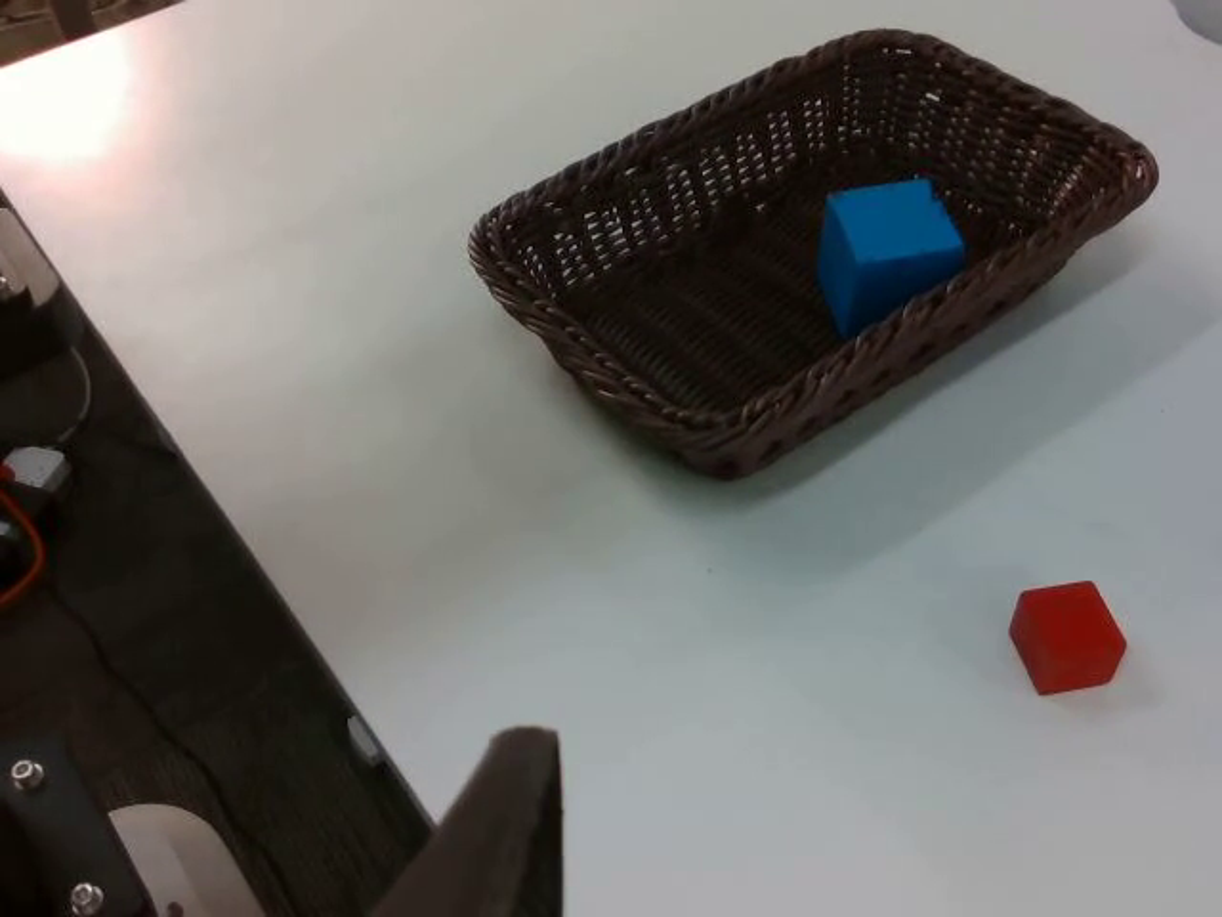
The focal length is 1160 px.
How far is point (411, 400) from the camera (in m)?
0.57
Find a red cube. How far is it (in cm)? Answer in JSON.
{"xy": [1068, 637], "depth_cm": 42.7}
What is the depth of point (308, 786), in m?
1.24
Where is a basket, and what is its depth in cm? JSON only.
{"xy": [501, 258], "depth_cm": 53.2}
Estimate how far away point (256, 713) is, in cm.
130.0
